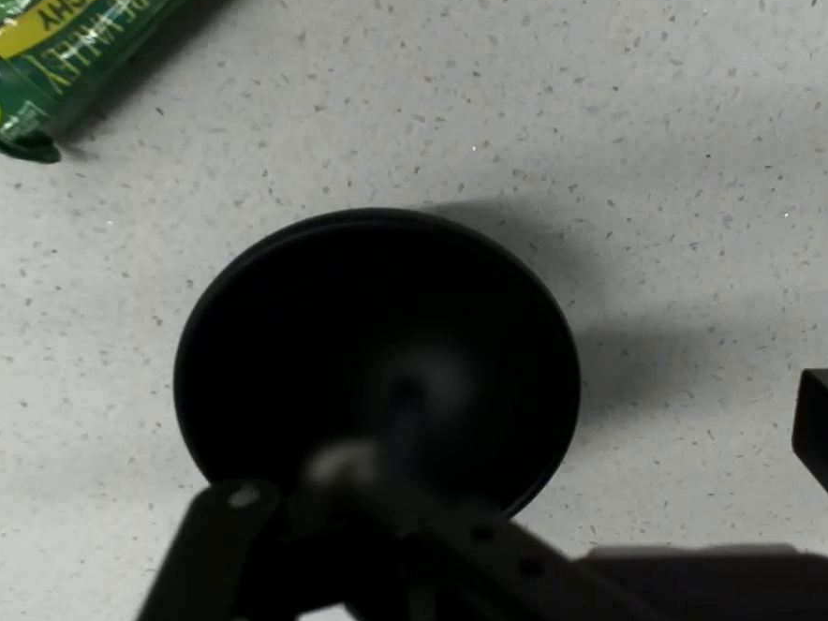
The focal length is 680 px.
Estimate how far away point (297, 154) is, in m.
0.232
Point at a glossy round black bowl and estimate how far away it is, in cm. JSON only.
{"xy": [376, 332], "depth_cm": 22.0}
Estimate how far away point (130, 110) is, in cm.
22.2
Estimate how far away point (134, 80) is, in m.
0.218
